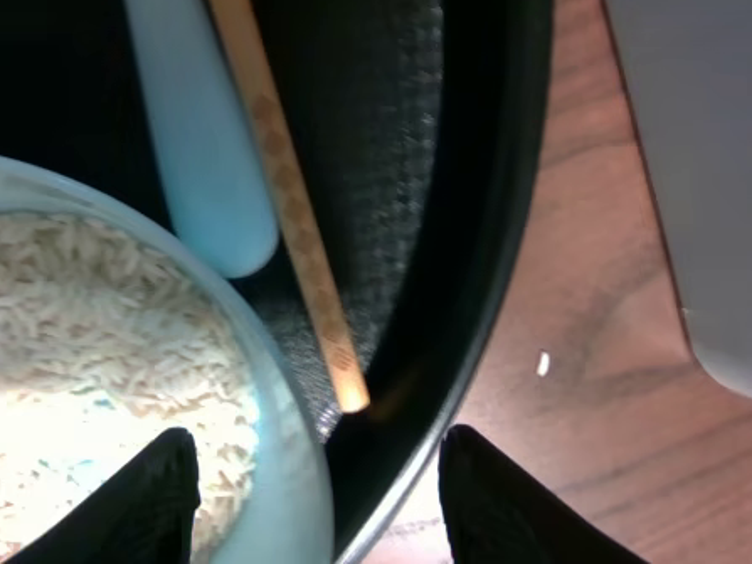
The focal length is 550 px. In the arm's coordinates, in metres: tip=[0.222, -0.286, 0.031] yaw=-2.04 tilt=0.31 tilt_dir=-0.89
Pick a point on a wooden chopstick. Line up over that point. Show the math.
Wooden chopstick: at (333, 322)
Where the gripper would land: (297, 379)
Gap right in the picture ≈ 0.008 m
Gap up in the picture ≈ 0.014 m
Picture right, in the arm's axes = (cos(yaw), sin(yaw)) = (cos(-2.04), sin(-2.04)) = (-0.452, -0.892)
Picture up, in the arm's axes = (-sin(yaw), cos(yaw)) = (0.892, -0.452)
Move = gap right × picture right + gap up × picture up = 0.008 × (-0.452, -0.892) + 0.014 × (0.892, -0.452) = (0.009, -0.013) m
Target = tip + move = (0.222, -0.286) + (0.009, -0.013) = (0.231, -0.299) m
Length of the move = √(0.009² + (-0.013)²) = 0.016 m
Already lined up (within 0.02 m)? 0.016 < 0.02, so yes
